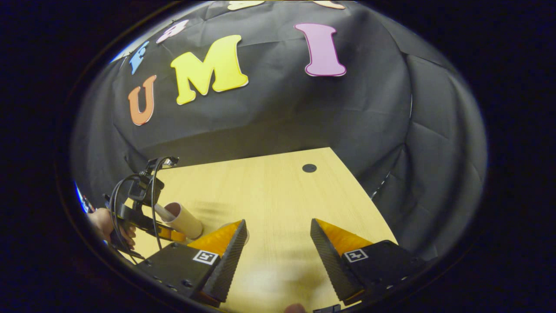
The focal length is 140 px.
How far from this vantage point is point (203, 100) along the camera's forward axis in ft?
1.471

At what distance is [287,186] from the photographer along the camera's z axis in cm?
44.0

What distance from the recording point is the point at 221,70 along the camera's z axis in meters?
0.375

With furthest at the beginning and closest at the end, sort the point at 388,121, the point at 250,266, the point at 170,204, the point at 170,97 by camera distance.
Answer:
1. the point at 388,121
2. the point at 170,97
3. the point at 170,204
4. the point at 250,266

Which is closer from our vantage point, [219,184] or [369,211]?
[369,211]

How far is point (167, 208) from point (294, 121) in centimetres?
54.0

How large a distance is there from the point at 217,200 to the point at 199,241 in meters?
0.363

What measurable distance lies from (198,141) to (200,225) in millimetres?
415

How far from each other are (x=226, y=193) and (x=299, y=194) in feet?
0.780

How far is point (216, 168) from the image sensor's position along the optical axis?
592mm

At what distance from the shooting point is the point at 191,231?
287 mm

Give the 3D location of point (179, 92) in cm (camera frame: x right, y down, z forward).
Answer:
(-40.5, -36.7, 40.9)

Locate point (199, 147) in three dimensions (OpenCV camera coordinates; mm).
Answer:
(-353, -119, 584)

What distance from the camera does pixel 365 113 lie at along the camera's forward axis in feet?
1.578

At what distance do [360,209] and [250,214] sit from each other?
0.297m

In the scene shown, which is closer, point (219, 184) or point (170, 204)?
point (170, 204)

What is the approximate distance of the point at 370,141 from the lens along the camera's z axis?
57.2 cm

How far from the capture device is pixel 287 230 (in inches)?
12.19

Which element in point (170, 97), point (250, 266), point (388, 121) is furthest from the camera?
point (388, 121)

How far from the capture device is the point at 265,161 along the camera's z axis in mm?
577

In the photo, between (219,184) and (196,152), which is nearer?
(219,184)

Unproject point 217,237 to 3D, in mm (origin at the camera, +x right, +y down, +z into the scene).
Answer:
(-50, 64, 102)

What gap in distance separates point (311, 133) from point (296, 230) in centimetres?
42.7
